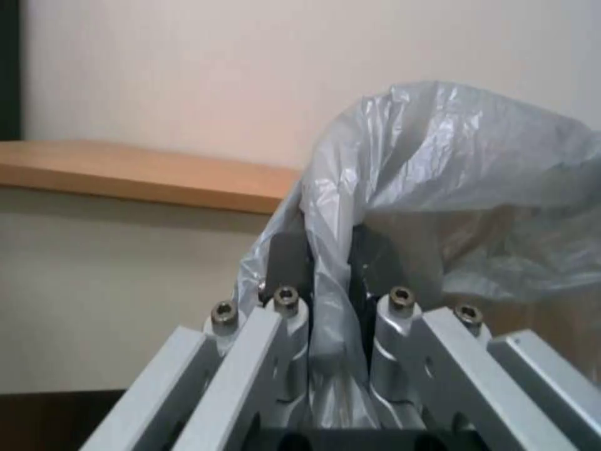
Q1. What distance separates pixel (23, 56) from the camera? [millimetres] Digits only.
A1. 511

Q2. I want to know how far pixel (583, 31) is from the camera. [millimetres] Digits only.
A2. 692

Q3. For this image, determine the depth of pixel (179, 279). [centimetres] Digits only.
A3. 27.8

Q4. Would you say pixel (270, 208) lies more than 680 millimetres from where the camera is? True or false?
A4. false

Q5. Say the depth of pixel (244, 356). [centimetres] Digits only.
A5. 7.5

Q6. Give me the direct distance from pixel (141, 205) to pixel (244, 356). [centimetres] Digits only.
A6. 22.4

